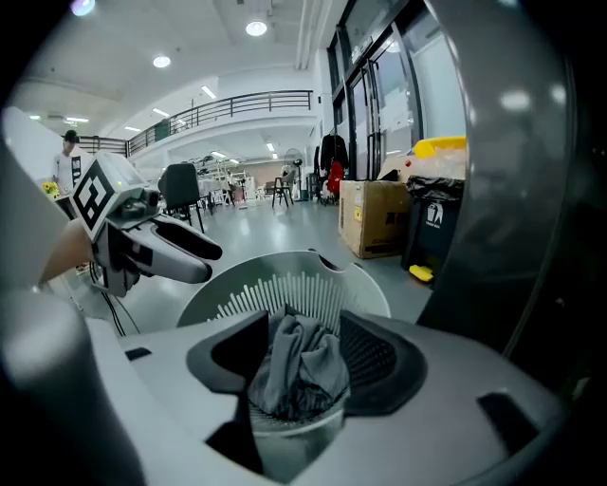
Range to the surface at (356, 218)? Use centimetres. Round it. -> 88 cm
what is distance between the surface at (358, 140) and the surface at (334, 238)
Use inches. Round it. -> 85 in
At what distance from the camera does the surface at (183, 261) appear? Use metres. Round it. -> 0.12 m
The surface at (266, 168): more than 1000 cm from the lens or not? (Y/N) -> N
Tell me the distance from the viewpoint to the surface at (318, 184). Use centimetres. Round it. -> 323 cm
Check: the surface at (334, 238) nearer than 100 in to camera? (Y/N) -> Y
